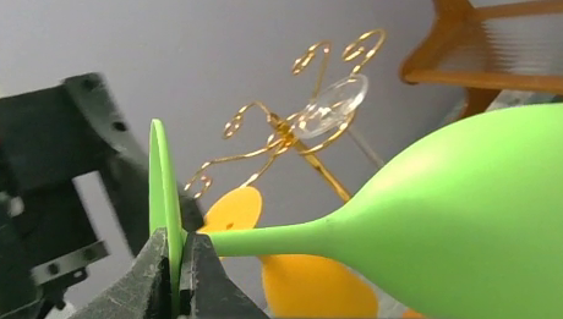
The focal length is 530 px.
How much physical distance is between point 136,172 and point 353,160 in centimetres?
73.7

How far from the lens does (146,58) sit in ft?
2.668

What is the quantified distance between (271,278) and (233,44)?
1.592 ft

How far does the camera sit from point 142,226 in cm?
24.1

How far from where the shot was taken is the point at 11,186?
0.248 m

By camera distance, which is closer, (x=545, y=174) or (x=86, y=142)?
(x=545, y=174)

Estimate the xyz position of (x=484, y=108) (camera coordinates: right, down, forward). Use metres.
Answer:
(0.299, -0.077, 0.849)

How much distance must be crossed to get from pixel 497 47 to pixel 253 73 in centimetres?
35.2

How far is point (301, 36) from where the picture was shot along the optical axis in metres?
0.887

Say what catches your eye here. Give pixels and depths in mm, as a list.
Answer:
- green balloon (559,225): 147 mm

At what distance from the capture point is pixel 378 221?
0.159 meters

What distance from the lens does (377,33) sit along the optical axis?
19.20 inches

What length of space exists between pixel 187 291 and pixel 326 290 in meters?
0.391

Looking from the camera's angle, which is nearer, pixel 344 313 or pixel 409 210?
pixel 409 210

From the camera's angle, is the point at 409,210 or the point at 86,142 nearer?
the point at 409,210

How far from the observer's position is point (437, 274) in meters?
0.153

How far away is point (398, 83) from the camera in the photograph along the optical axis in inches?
37.58

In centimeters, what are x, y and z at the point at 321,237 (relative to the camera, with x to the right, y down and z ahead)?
(1.1, 2.3, 16.1)
